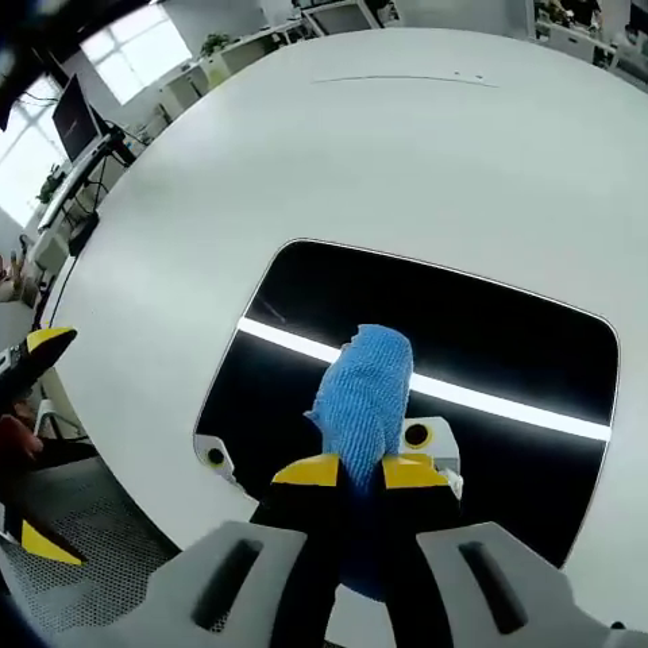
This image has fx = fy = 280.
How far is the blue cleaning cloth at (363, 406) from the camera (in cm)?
11.0
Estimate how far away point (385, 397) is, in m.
0.106
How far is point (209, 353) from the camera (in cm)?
17.7
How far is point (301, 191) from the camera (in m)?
0.214
